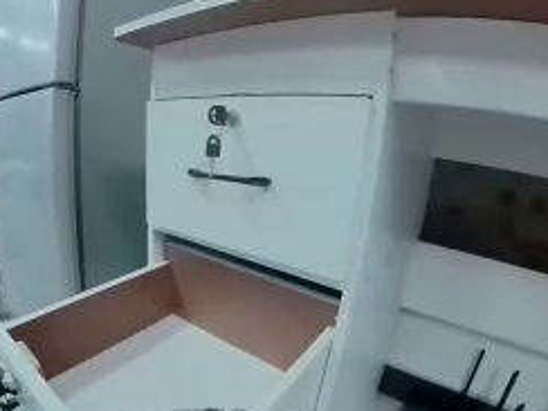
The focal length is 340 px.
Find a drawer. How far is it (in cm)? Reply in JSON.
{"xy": [299, 151], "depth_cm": 32.1}
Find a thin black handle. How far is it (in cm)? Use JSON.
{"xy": [259, 183], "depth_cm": 34.3}
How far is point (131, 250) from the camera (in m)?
0.747
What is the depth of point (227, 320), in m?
0.470
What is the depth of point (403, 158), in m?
0.366
